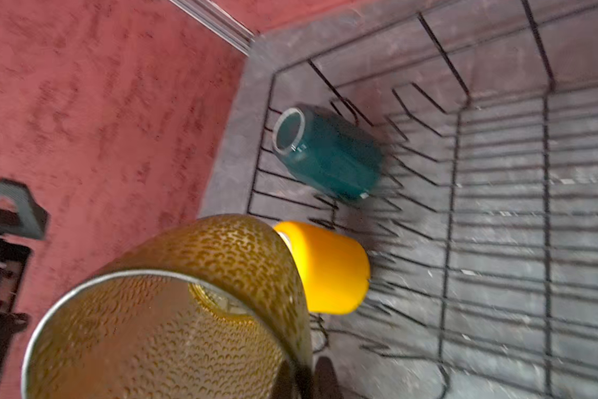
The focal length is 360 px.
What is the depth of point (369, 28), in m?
0.53
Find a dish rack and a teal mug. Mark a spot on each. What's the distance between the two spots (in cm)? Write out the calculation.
Dish rack: at (571, 349), depth ≈ 27.3 cm
Teal mug: at (331, 155), depth ≈ 36.3 cm
Difference across the image ≈ 22.8 cm
Depth difference = 36.3 - 27.3 = 9.0 cm
Straight-line distance = √(difference across the image² + depth difference²) = √(22.8² + 9.0²) = 24.5 cm
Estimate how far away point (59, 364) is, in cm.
9.9
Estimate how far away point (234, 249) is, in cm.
10.2
